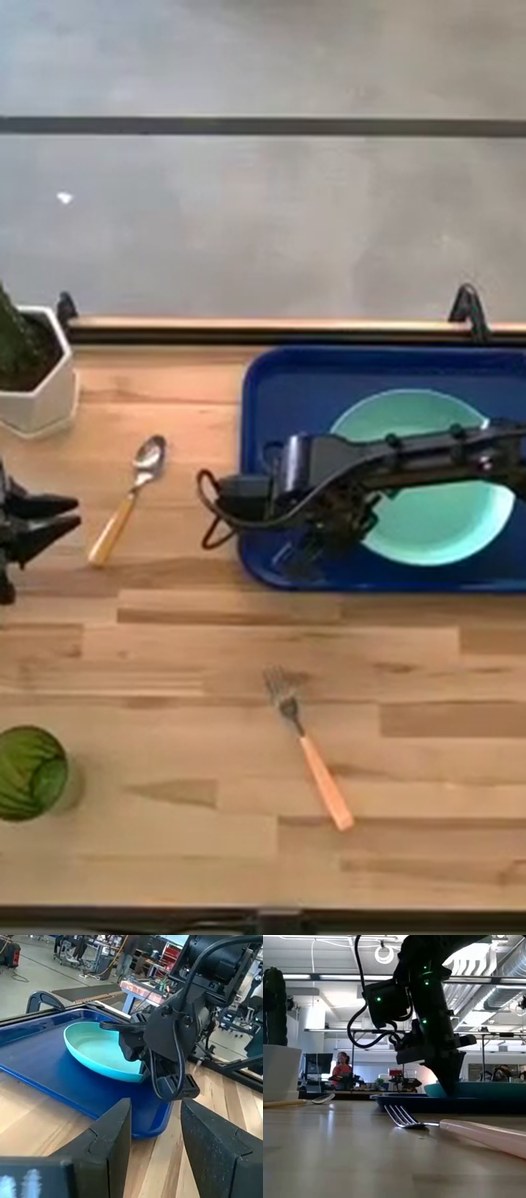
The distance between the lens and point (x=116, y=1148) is 0.067 m.
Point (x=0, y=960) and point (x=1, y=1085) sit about 4.511 m from each other.
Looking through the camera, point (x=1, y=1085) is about 0.356 m away.
